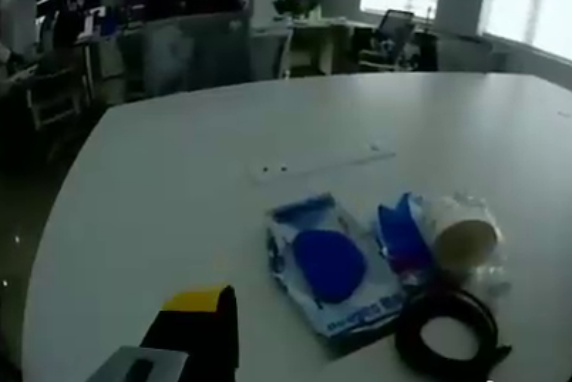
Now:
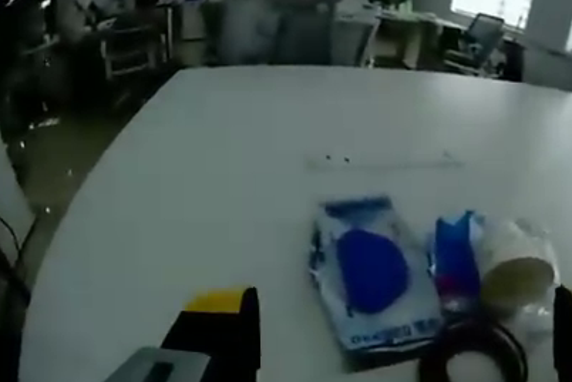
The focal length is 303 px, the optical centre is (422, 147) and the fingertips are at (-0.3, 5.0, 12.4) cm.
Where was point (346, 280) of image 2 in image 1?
[308, 276]
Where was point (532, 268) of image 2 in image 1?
[475, 232]
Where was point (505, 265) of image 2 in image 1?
[448, 232]
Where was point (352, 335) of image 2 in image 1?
[327, 323]
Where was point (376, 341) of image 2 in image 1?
[350, 323]
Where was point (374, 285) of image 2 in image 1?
[336, 277]
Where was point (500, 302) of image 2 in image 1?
[452, 267]
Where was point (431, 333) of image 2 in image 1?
[398, 306]
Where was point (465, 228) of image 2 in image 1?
[406, 209]
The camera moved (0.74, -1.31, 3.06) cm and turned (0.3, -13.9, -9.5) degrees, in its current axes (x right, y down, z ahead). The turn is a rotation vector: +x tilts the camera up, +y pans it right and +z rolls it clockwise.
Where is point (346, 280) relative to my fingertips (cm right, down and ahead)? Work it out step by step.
In image 1: (308, 276)
Lens distortion: large, but it has little effect on this depth
Corrected for the turn = (308, 276) rotated by (-0.3, 13.9, 9.5) degrees = (368, 256)
Disparity in y = 256 - 280 = -24 px
Pixels from centre = 256 - 147 = 109 px
Depth = (focal length * move down - pixels from centre * move ahead) / disparity = (303 * (-1.31) - 109 * 3.06) / (-24) = (-396.93 - 333.54) / (-24) = -730.47 / (-24) = 30.4 cm
Right of the camera ~ -8.5 cm
Down from the camera ~ 14.7 cm
From the fingertips = (right, down, depth) - fingertips = (-8.5, 14.7, 30.4) - (-0.3, 5.0, 12.4) = (-8.2, 9.7, 18.0) cm
Would the fingertips close on that exact spot? no
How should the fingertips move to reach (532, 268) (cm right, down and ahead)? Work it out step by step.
In image 1: (475, 232)
Lens distortion: too large to triangulate
Estimated depth ~ 25.7 cm
Right of the camera ~ 10.4 cm
Down from the camera ~ 11.5 cm
From the fingertips = (right, down, depth) - fingertips = (10.4, 11.5, 25.7) - (-0.3, 5.0, 12.4) = (10.7, 6.5, 13.3) cm
Would the fingertips close on that exact spot? no
